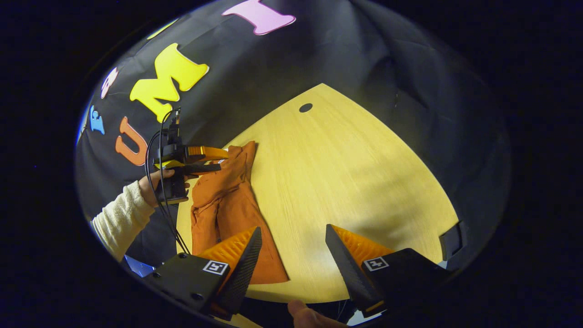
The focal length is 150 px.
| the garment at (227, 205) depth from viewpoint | 16 in |
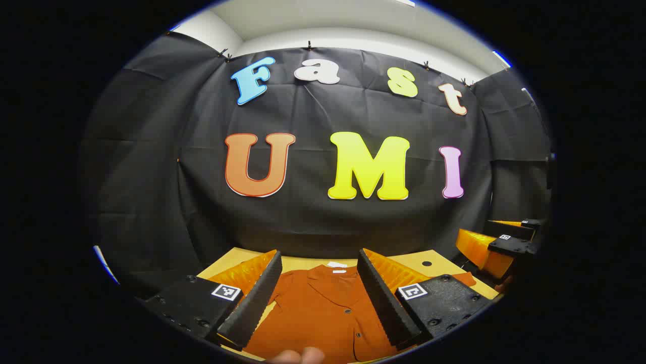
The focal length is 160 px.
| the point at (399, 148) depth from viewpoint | 21 in |
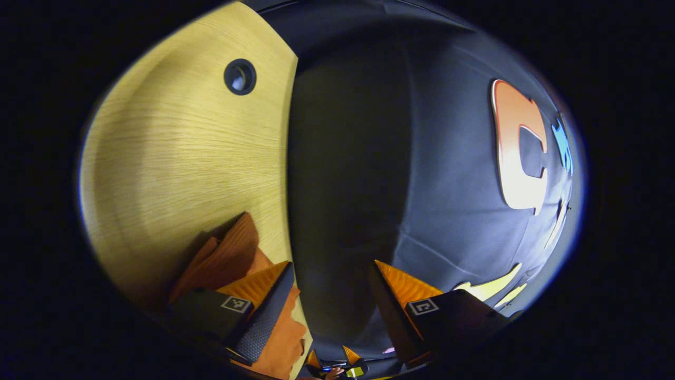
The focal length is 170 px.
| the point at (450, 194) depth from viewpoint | 5 in |
